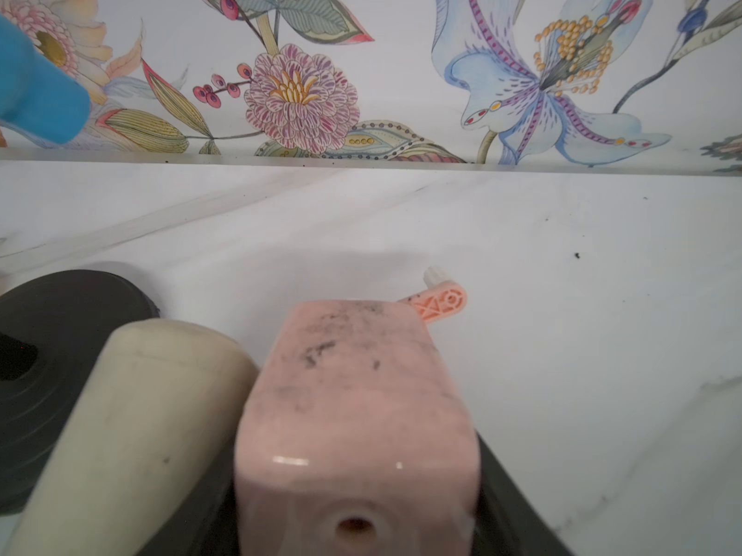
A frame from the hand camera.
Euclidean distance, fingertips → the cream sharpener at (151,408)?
about 5.5 cm
